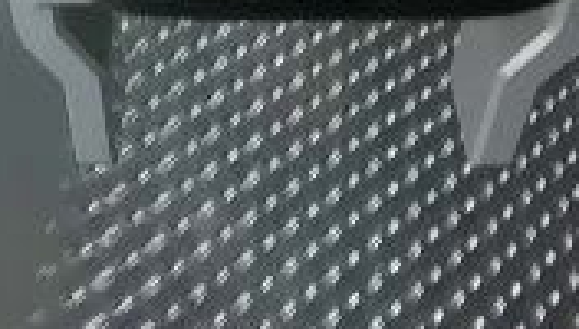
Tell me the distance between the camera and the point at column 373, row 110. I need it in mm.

Around 502 millimeters.

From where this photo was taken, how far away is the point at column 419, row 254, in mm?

Around 473 millimeters.

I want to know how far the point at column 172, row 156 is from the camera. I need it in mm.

Around 453 millimeters.

